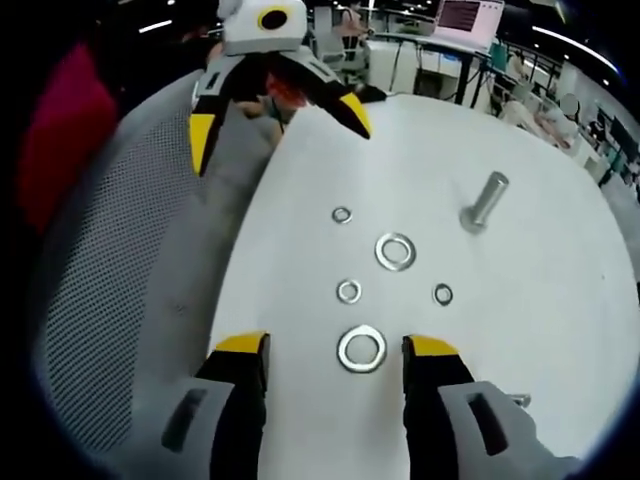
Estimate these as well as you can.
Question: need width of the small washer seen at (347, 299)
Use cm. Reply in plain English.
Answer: For the small washer seen at (347, 299), the width is 1.9 centimetres.

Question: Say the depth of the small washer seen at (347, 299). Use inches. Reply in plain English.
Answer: The range from the camera to the small washer seen at (347, 299) is 6.2 inches.

